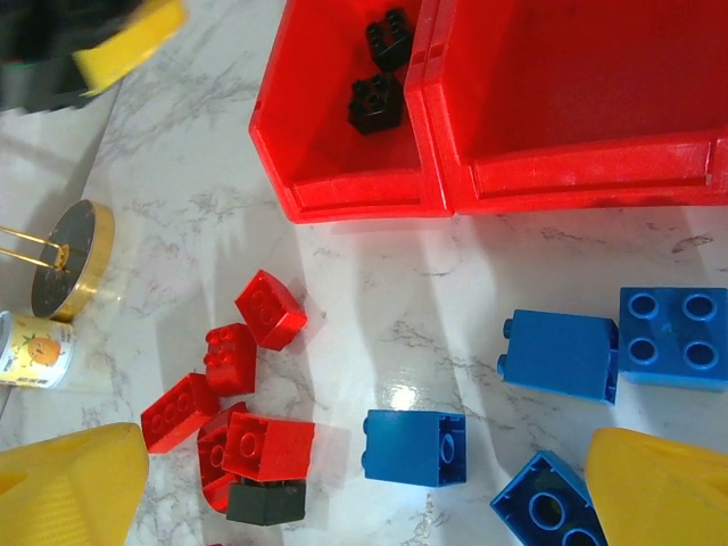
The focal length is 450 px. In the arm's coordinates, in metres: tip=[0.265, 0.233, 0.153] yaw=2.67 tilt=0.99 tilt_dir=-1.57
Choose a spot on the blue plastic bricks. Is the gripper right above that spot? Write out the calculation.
Blue plastic bricks: pixel (557, 353)
Where the gripper would land: (531, 460)
Gap right in the picture ≈ 0.019 m
Gap up in the picture ≈ 0.039 m
Picture right, in the arm's axes = (cos(yaw), sin(yaw)) = (cos(2.67), sin(2.67)) = (-0.891, 0.454)
Picture up, in the arm's axes = (-sin(yaw), cos(yaw)) = (-0.454, -0.891)
Move = gap right · picture right + gap up · picture up = 0.019 · (-0.891, 0.454) + 0.039 · (-0.454, -0.891) = (-0.035, -0.026) m
New position = tip + move = (0.265, 0.233) + (-0.035, -0.026) = (0.230, 0.207) m
Distance to move = √((-0.035)² + (-0.026)²) = 0.044 m
Lined up (within 0.02 m)? 0.044 ≥ 0.02, so no
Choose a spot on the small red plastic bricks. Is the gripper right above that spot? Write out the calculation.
Small red plastic bricks: pixel (271, 307)
Where the gripper would land: (531, 460)
Gap right in the picture ≈ -0.155 m
Gap up in the picture ≈ 0.095 m
Picture right, in the arm's axes = (cos(yaw), sin(yaw)) = (cos(2.67), sin(2.67)) = (-0.891, 0.454)
Picture up, in the arm's axes = (-sin(yaw), cos(yaw)) = (-0.454, -0.891)
Move = gap right · picture right + gap up · picture up = -0.155 · (-0.891, 0.454) + 0.095 · (-0.454, -0.891) = (0.095, -0.155) m
New position = tip + move = (0.265, 0.233) + (0.095, -0.155) = (0.360, 0.078) m
Distance to move = √(0.095² + (-0.155)²) = 0.182 m
Lined up (within 0.02 m)? 0.182 ≥ 0.02, so no
